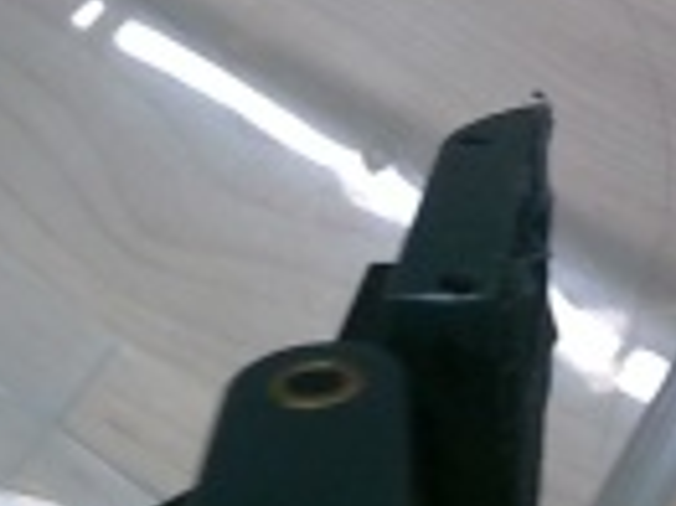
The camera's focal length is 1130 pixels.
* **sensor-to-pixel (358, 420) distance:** 3 inches.
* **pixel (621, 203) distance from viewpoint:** 8 inches.
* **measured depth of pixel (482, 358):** 3 inches.
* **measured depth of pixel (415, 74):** 9 inches.
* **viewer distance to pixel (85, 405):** 8 inches.
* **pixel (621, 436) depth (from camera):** 7 inches.
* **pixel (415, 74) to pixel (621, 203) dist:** 2 inches.
